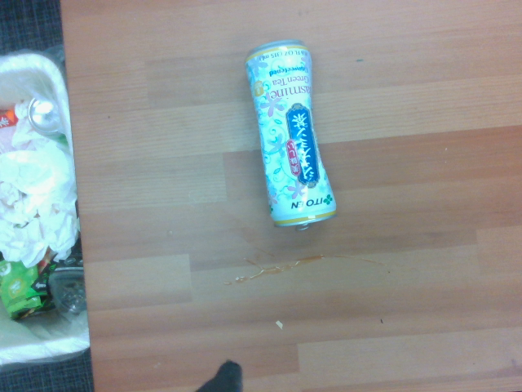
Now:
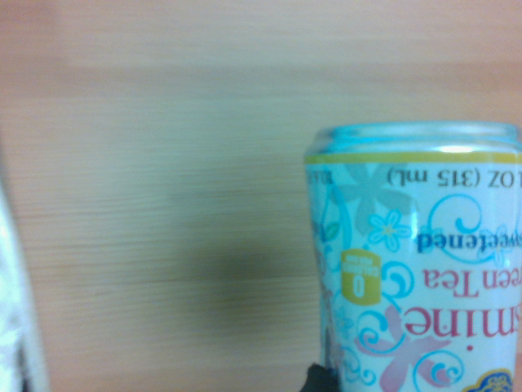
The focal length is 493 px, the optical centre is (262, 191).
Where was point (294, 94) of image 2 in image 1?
[218, 11]
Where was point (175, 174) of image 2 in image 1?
[165, 53]
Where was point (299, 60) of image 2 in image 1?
out of view
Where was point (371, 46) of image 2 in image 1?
out of view
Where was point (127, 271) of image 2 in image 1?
[146, 101]
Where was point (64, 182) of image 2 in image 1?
[116, 60]
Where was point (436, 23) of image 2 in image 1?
out of view
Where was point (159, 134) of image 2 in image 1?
[157, 35]
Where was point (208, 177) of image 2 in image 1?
[180, 54]
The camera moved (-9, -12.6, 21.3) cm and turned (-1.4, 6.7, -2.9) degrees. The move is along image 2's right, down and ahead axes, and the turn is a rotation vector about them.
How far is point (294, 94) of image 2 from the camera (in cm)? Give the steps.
Same point in image 1: (218, 11)
Lens distortion: small
Without the rotation = (218, 11) rotated by (1.4, -6.7, 2.9) degrees = (168, -9)
Shift in x = 168 - 294 = -126 px
Pixels from centre = 168 - 262 = -94 px
Depth = (focal length × move right - pixels from centre × move ahead) / shift = (493 × (-9) - (-94) × 21.3) / (-126) = (-4437 - (-2002.2)) / (-126) = -2434.8 / (-126) = 19.3 cm
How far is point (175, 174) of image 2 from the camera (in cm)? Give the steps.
Same point in image 1: (165, 53)
Lens distortion: small
Without the rotation = (165, 53) rotated by (1.4, -6.7, 2.9) degrees = (110, 29)
Shift in y = 29 - 174 = -145 px
Pixels from centre = 29 - 191 = -162 px
Depth = (focal length × move down - pixels from centre × move ahead) / shift = (493 × (-12.6) - (-162) × 21.3) / (-145) = (-6211.8 - (-3450.6)) / (-145) = -2761.2 / (-145) = 19.0 cm
